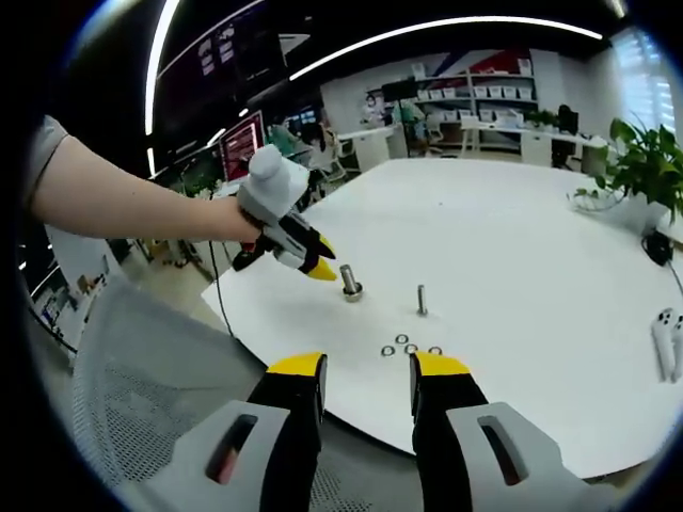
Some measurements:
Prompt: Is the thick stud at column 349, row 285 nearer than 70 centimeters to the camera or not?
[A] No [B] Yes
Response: [B] Yes

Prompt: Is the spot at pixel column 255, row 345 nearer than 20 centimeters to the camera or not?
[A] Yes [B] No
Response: [B] No

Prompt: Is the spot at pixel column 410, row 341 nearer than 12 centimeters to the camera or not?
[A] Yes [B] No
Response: [B] No

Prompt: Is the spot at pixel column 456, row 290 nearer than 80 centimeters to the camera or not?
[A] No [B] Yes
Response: [B] Yes

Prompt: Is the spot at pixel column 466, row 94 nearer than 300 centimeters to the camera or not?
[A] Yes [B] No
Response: [B] No

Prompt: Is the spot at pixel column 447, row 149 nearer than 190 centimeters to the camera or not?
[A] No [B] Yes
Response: [A] No

